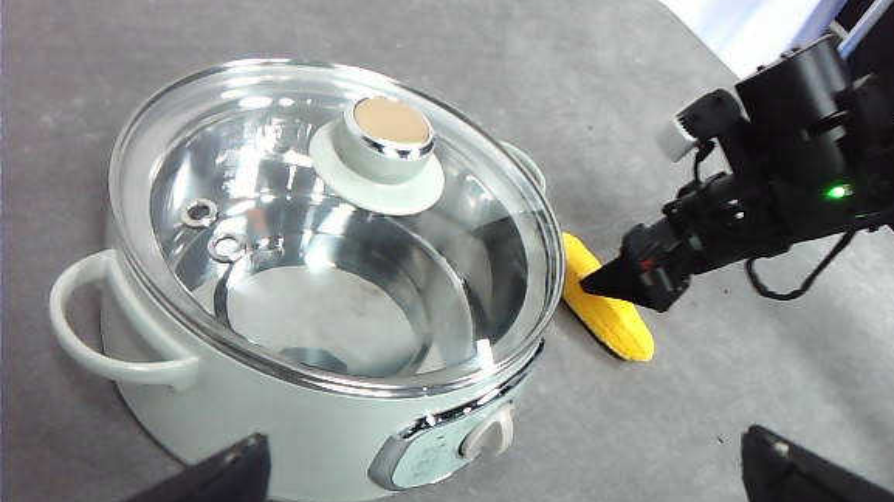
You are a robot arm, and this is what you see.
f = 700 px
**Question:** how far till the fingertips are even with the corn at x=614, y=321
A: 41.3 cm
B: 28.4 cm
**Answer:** A

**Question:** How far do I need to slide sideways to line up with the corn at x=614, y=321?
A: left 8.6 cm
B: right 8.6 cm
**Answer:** B

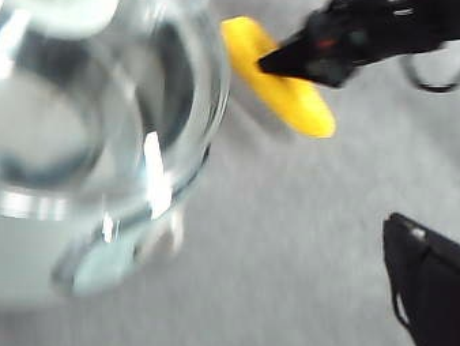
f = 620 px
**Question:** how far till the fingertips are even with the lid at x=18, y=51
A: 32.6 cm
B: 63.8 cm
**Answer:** A

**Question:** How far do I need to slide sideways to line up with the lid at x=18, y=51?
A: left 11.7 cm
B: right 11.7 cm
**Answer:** A

